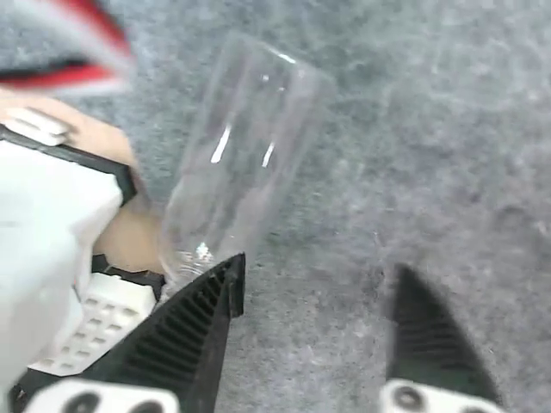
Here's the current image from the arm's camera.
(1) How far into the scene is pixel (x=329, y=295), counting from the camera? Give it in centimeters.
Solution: Approximately 18.8 centimeters
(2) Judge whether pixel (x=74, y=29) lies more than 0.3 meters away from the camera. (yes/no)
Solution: No
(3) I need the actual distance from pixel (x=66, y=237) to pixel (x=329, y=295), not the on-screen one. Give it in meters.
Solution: Approximately 0.115 meters
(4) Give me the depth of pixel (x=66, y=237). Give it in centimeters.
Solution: Approximately 13.8 centimeters
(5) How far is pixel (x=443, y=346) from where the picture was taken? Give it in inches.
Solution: Approximately 3.6 inches
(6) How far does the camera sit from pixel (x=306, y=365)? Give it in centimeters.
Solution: Approximately 20.0 centimeters
